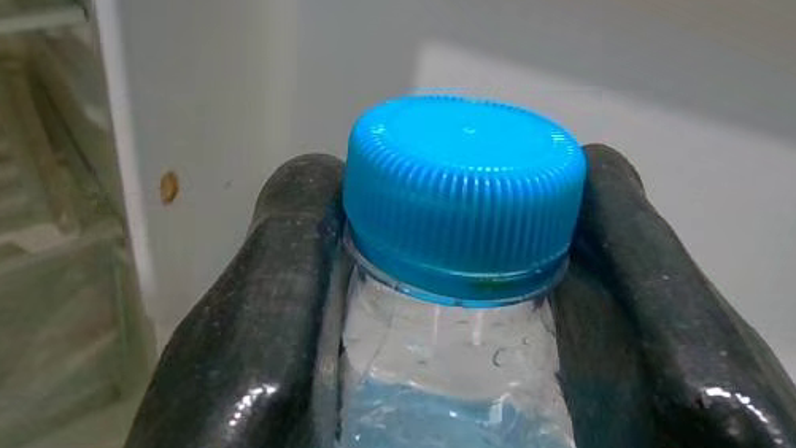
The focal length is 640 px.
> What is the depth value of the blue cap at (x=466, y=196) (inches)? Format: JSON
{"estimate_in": 2.7}
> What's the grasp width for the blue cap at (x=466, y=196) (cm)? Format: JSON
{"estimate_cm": 2.8}
